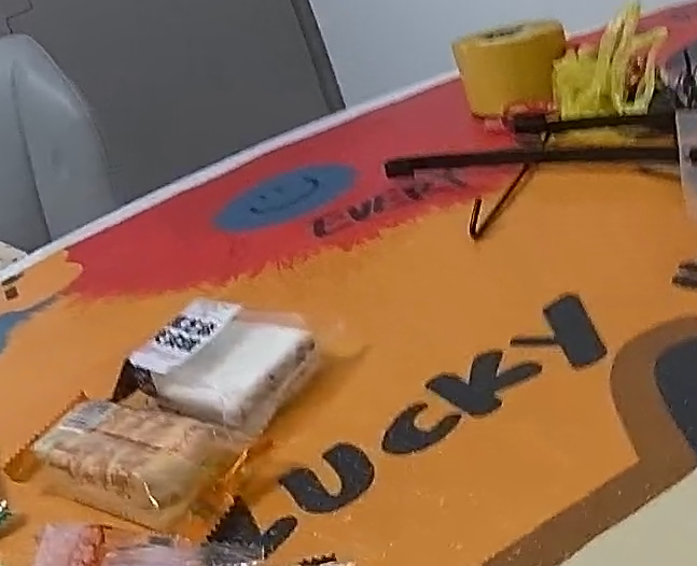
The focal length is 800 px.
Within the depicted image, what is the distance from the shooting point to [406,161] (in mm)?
470

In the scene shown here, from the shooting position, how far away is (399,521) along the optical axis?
23.7 cm

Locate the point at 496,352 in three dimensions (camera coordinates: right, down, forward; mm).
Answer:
(56, 25, 300)

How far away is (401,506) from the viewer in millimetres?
242

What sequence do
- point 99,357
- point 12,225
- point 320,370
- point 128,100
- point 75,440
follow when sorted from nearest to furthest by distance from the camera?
point 75,440, point 320,370, point 99,357, point 12,225, point 128,100

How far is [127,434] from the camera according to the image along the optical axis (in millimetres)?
276

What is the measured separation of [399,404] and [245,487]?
0.209 ft

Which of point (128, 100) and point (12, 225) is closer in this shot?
point (12, 225)

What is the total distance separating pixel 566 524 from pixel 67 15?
6.219 ft

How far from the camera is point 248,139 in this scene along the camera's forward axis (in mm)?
2099

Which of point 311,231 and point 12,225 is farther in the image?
point 12,225

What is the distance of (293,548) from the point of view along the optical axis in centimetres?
23.8

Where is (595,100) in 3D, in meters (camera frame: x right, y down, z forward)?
(0.147, -0.112, 0.457)

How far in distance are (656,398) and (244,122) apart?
191.8cm

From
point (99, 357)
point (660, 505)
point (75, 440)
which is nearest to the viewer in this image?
point (660, 505)

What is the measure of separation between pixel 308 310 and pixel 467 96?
254mm

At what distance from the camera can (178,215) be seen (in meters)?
0.547

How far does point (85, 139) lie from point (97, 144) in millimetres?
17

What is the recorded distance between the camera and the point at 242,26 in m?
1.992

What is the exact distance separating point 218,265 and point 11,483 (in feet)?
0.588

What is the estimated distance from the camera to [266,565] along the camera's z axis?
0.234 meters

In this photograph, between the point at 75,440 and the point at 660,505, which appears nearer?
the point at 660,505

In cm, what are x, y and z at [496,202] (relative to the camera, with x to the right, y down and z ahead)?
(7.7, -4.3, 41.8)
